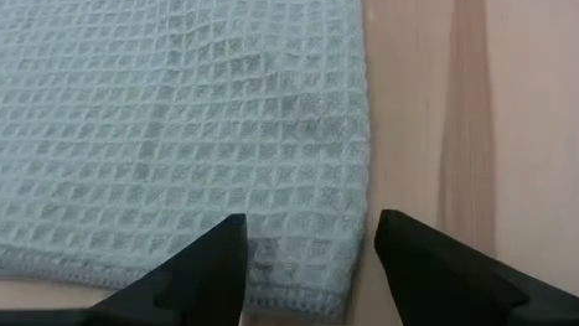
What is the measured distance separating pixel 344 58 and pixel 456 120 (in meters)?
0.040

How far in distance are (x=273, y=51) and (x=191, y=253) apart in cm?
8.1

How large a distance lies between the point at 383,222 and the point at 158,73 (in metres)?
0.095

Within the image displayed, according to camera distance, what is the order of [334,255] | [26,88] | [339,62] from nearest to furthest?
[334,255] < [339,62] < [26,88]

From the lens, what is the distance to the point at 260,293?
0.105 meters

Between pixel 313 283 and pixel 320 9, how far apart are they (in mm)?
94

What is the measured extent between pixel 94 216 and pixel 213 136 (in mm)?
45

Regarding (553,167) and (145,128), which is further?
(145,128)

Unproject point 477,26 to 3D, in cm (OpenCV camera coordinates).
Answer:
(6.0, -4.4, 13.0)

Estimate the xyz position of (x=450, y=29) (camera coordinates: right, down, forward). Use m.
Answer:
(0.052, -0.044, 0.131)

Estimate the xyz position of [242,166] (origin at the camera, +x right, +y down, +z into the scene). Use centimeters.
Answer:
(-1.4, 0.1, 12.2)

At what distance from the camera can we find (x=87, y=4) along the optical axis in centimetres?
16.8

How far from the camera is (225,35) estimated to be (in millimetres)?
141

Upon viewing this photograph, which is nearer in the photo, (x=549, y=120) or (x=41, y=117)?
(x=549, y=120)

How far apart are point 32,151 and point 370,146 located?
0.383ft

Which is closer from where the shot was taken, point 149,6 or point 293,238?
point 293,238

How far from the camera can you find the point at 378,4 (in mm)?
141

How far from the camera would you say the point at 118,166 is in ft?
0.428

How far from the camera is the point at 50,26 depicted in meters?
0.166

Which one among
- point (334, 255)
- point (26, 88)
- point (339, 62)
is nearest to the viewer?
point (334, 255)

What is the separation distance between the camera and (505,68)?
0.122 metres

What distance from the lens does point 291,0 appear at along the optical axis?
0.481ft

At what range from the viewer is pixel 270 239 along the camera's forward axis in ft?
0.359
